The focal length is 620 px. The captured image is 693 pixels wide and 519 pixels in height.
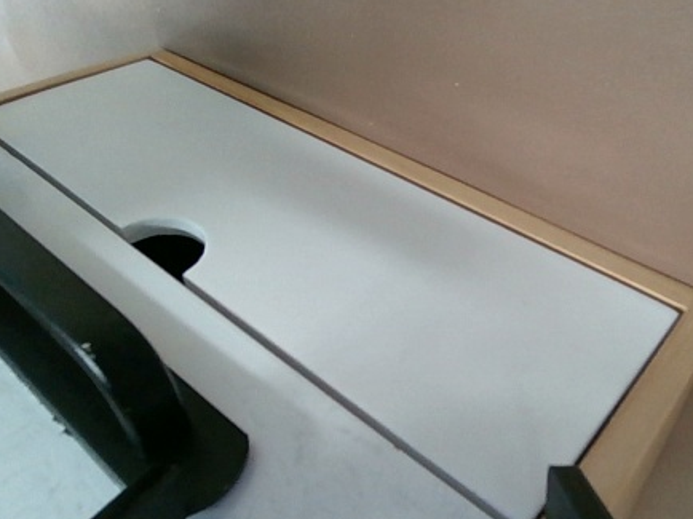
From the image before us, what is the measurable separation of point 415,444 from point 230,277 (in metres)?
0.087

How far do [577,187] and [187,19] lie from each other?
0.235 m

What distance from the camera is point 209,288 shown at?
20.5 centimetres

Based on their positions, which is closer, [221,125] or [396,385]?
[396,385]

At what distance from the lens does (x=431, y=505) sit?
14.4 centimetres

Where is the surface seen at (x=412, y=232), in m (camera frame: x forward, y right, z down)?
(0.227, 0.025, -0.010)

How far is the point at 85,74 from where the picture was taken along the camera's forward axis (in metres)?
0.337

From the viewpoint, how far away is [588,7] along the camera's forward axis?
0.586ft

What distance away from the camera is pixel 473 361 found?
0.583ft

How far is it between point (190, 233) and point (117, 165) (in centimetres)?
5.8

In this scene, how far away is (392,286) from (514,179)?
0.226 feet

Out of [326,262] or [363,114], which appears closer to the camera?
[326,262]

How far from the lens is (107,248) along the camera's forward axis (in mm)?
221

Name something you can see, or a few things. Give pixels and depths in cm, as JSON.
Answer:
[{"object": "panel fronts", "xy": [379, 299], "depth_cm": 20.0}, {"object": "bar handle", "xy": [59, 329], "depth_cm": 14.9}]

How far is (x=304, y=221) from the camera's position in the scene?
0.233 m

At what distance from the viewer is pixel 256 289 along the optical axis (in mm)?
204

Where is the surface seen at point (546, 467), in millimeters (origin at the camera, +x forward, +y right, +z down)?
(151, 50, 52)

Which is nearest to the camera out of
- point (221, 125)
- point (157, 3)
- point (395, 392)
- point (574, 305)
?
point (395, 392)
